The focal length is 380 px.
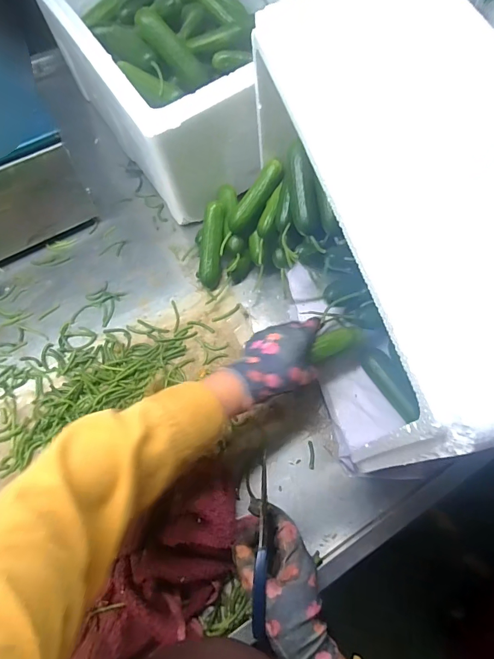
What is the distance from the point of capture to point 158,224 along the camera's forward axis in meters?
0.64

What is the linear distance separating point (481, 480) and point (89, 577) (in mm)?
1311

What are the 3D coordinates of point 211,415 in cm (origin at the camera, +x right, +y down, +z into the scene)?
(-3.3, 8.0, 35.1)

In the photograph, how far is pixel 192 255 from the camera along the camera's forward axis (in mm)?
605

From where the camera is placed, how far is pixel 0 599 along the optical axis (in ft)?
0.64

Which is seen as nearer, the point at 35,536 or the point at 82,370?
the point at 35,536

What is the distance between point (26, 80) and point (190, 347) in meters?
0.70

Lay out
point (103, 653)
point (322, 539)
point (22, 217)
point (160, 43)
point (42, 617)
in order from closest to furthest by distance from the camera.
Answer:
1. point (42, 617)
2. point (103, 653)
3. point (322, 539)
4. point (160, 43)
5. point (22, 217)

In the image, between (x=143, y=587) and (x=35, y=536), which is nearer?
(x=35, y=536)

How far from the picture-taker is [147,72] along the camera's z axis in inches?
21.04

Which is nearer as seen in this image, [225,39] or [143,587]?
[143,587]

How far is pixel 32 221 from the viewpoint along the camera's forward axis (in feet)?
2.05

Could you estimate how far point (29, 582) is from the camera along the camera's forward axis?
210 millimetres

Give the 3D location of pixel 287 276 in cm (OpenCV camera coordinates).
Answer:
(6.1, -7.9, 56.7)

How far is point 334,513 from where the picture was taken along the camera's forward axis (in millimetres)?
450

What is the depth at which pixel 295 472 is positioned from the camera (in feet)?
1.54

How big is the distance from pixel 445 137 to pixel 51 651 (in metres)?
0.45

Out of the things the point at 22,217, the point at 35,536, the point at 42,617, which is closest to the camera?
the point at 42,617

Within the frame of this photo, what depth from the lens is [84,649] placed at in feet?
1.22

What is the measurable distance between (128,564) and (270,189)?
0.48 meters

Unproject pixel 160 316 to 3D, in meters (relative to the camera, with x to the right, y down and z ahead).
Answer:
(-0.127, -0.020, 0.562)

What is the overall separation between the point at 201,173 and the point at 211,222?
0.235 ft

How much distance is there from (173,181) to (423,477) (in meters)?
0.51
